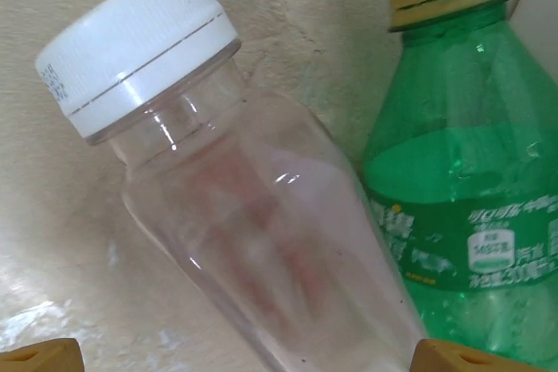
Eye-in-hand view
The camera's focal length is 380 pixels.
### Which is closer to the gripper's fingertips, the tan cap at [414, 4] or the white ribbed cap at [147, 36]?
white ribbed cap

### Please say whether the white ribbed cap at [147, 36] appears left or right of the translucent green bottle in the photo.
left

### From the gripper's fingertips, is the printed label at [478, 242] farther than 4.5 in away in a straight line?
nope

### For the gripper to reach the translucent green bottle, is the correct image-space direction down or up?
up

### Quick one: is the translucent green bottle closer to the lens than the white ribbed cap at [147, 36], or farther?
farther

